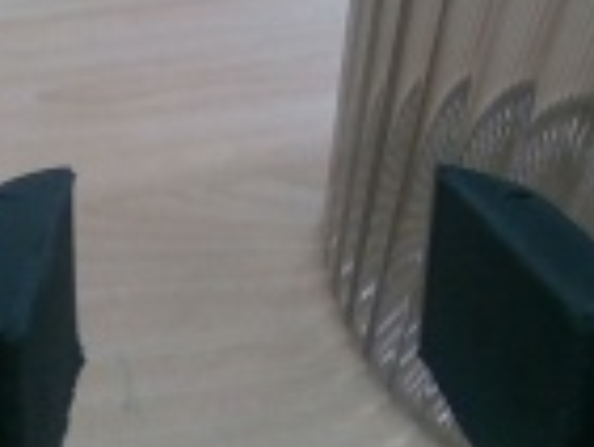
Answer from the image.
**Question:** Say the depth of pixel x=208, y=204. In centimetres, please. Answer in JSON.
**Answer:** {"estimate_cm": 28.6}

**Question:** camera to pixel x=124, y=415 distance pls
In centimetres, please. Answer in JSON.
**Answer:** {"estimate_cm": 23.5}

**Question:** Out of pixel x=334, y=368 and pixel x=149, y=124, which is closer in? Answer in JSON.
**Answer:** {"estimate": "pixel x=334, y=368"}

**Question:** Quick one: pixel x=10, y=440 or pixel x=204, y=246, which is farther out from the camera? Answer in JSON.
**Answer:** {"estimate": "pixel x=204, y=246"}

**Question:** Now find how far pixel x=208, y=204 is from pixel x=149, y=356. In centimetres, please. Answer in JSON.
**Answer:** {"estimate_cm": 5.9}

